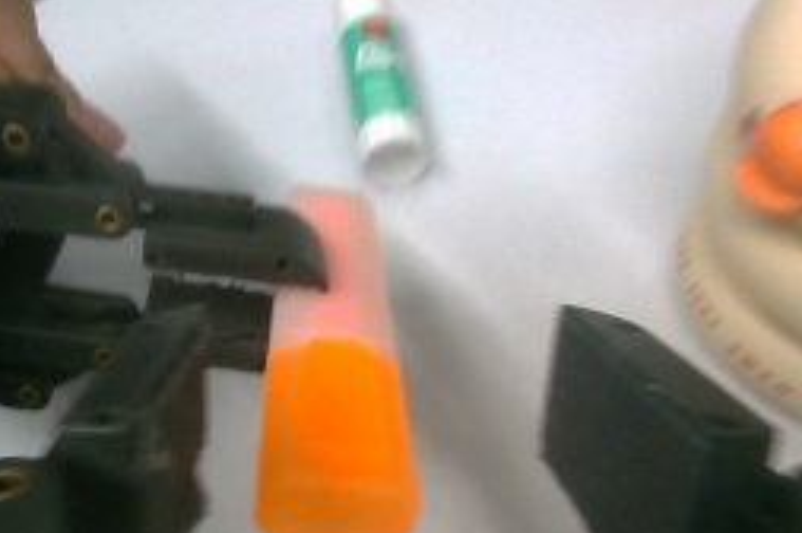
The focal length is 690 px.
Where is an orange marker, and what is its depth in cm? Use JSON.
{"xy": [337, 499], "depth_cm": 11.1}
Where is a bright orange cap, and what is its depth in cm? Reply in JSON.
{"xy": [794, 144], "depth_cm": 12.6}
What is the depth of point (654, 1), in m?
0.277
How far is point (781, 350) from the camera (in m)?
0.168
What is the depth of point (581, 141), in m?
0.251
